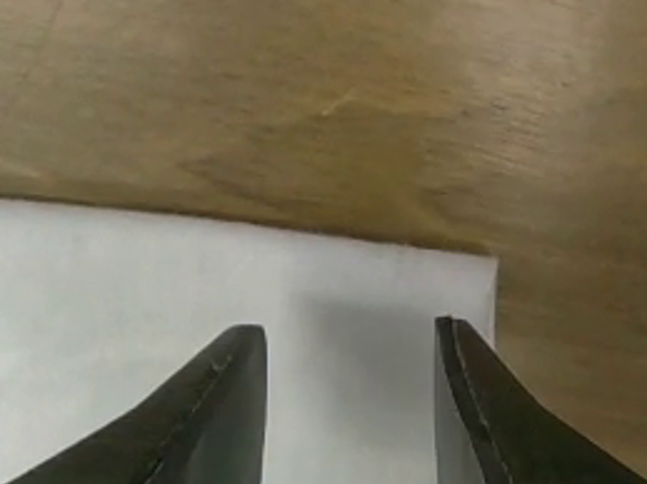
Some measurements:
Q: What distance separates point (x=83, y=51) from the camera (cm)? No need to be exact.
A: about 17 cm
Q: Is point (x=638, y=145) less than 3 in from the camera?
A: no
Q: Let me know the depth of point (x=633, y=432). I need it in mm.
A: about 183 mm
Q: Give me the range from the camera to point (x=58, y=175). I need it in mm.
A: about 176 mm
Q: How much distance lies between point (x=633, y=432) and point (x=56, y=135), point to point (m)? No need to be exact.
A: about 0.12 m
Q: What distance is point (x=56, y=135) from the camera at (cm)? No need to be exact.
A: about 17 cm
